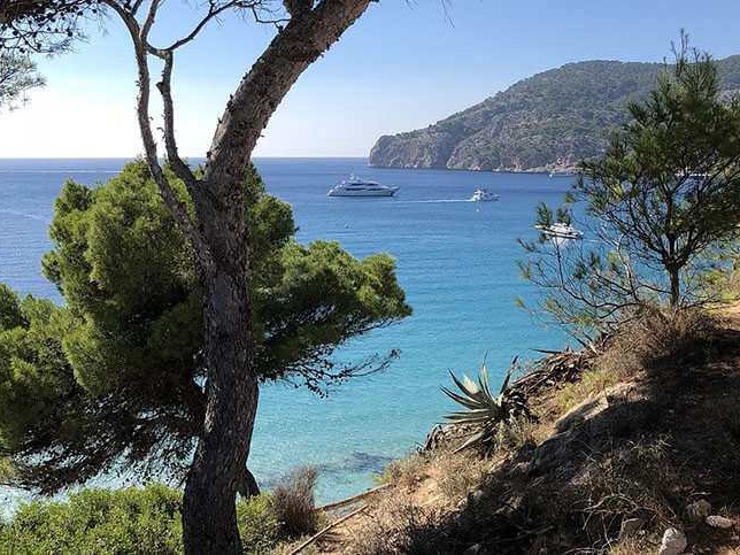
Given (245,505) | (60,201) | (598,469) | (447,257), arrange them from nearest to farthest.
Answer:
(598,469) → (245,505) → (60,201) → (447,257)

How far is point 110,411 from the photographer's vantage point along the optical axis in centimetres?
996

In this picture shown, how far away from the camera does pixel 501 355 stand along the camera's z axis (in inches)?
1038

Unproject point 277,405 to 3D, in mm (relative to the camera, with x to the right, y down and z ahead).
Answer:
(-2749, 3790, 23195)

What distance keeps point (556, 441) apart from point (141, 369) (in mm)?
5320

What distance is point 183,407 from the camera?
10400 mm

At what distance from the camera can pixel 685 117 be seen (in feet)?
24.0

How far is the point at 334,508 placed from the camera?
340 inches

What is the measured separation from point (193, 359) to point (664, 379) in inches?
229

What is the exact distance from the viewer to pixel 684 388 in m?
5.93

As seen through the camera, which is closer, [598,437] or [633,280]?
[598,437]

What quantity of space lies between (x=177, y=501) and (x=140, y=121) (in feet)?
13.2

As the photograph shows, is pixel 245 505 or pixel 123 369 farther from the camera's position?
pixel 123 369

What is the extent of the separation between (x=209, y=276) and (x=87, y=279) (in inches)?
186

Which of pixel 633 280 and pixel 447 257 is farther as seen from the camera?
pixel 447 257

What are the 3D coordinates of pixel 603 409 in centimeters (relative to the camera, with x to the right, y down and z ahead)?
(189, 107, 633)

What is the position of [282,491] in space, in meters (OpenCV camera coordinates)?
(-0.91, 2.21, 8.08)

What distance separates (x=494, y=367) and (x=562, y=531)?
2090cm

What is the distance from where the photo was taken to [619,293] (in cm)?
878

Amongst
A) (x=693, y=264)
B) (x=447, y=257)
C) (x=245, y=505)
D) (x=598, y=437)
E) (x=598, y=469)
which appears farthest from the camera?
(x=447, y=257)

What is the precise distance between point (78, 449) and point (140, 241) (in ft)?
9.28

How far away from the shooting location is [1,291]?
34.7ft

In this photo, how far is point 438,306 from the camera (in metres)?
34.5
